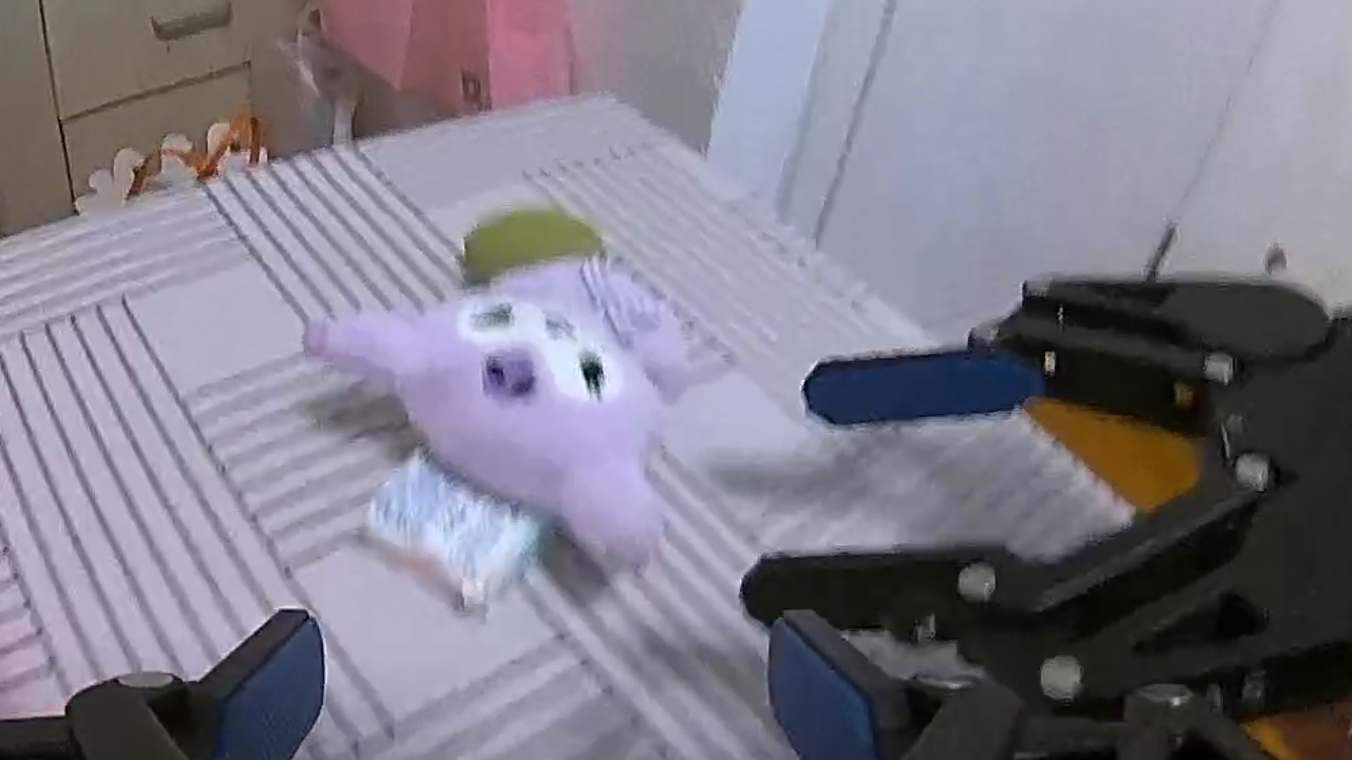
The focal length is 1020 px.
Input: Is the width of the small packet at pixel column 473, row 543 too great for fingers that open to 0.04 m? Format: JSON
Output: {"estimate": false}
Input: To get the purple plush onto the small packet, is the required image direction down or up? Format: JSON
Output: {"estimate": "down"}
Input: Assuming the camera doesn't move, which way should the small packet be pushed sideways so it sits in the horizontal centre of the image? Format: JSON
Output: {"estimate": "right"}
